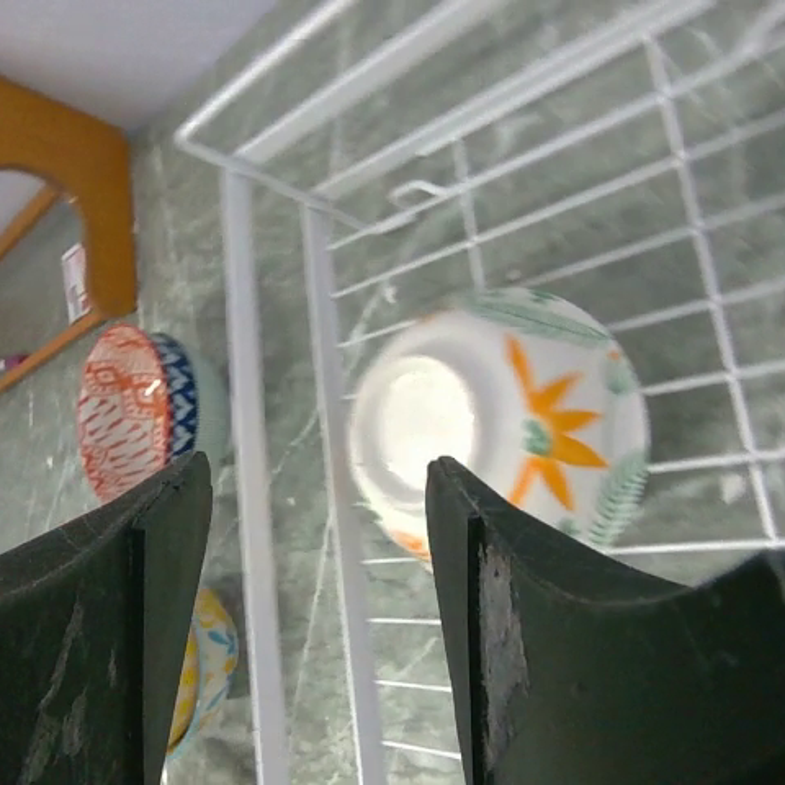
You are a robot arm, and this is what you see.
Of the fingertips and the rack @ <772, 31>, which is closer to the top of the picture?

the rack @ <772, 31>

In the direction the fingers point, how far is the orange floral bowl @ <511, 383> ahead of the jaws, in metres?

0.05 metres

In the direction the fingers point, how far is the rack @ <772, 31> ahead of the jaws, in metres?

0.18 metres

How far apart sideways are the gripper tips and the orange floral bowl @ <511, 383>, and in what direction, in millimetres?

right: 57 millimetres

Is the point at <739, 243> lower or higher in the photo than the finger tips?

higher

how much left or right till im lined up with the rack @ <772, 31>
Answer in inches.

right: 7 inches

